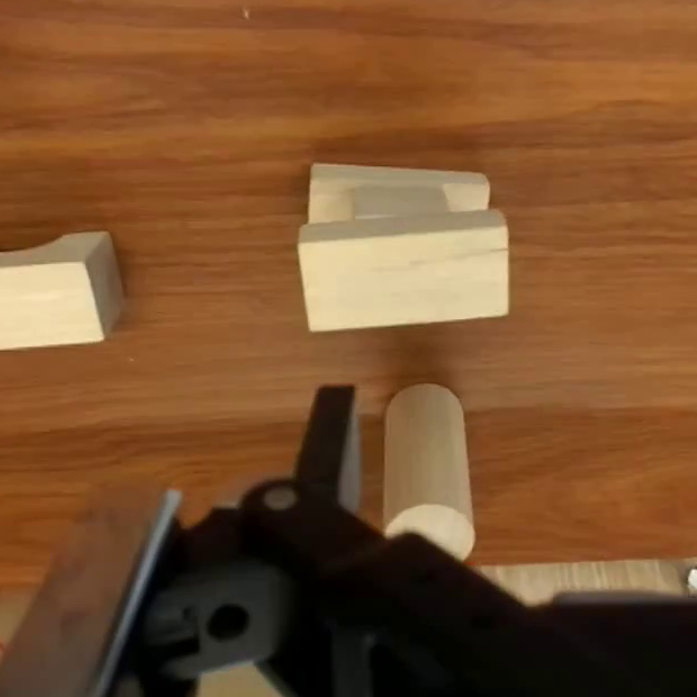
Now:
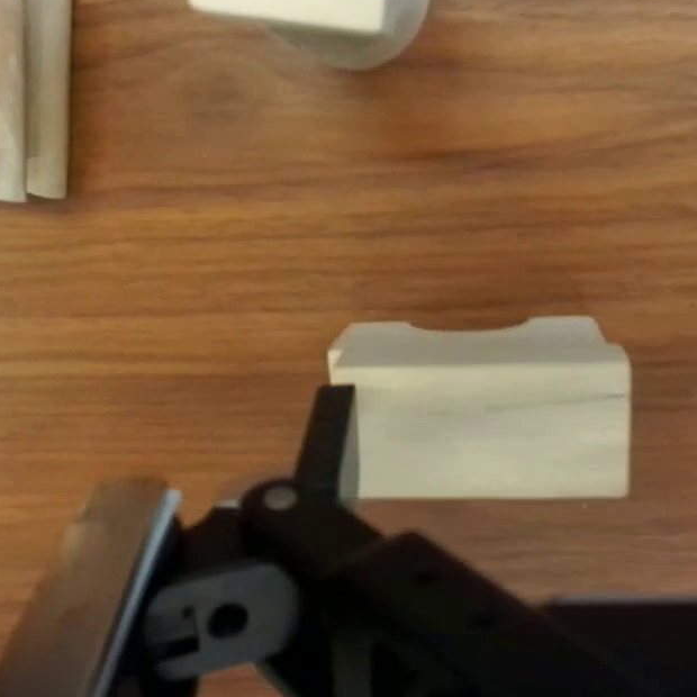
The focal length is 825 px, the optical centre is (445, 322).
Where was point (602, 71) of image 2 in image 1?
[90, 60]
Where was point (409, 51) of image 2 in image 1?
out of view
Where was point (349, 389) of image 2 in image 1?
on the gripper
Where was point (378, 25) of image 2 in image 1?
out of view
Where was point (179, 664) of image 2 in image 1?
on the gripper
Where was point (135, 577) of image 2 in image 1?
on the gripper
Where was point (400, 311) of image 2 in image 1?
out of view
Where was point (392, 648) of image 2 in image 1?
on the gripper
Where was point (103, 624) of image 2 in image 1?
on the gripper
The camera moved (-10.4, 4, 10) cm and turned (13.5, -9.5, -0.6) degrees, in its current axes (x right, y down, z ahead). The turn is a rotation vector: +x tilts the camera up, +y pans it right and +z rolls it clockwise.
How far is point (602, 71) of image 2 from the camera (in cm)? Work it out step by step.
Same point in image 1: (90, 60)
Lens distortion: small
With the camera's turn undone = (90, 60) rotated by (-13.5, 9.5, 0.6) degrees = (256, 268)
Disparity in x = 256 − 602 = -346 px
Pixels from centre = 256 − 445 = -189 px
Depth = (focal length × move right − pixels from centre × move ahead) / disparity = (825 × (-10.4) − (-189) × 10) / (-346) = (-8580 − (-1890)) / (-346) = -6690 / (-346) = 19.3 cm
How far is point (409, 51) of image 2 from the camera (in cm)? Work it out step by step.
Same point in image 1: out of view, so can't triangulate
Depth ≈ 19.6 cm
